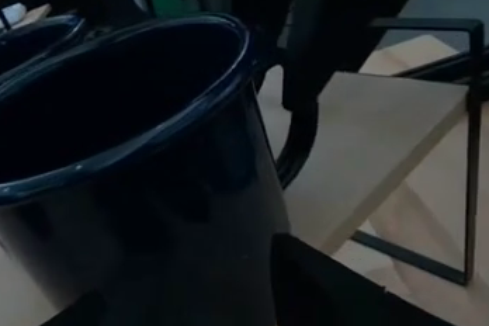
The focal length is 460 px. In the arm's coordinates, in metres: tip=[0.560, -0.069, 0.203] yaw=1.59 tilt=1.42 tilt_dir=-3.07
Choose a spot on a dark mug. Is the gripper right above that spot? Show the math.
Dark mug: pixel (107, 162)
Where the gripper would land: (231, 259)
Gap right in the image ~ -0.017 m
Gap up in the image ~ -0.002 m
Image right, in the arm's axes = (cos(yaw), sin(yaw)) = (cos(1.59), sin(1.59)) = (-0.019, 1.000)
Image up, in the arm's axes = (-sin(yaw), cos(yaw)) = (-1.000, -0.019)
Move = gap right * image right + gap up * image up = -0.017 * (-0.019, 1.000) + (-0.002) * (-1.000, -0.019) = (0.002, -0.017) m
Target = tip + move = (0.560, -0.069) + (0.002, -0.017) = (0.562, -0.086) m
Distance to move = sqrt(0.002**2 + (-0.017)**2) = 0.017 m
Lined up (within 0.02 m)? 0.017 < 0.02, so yes
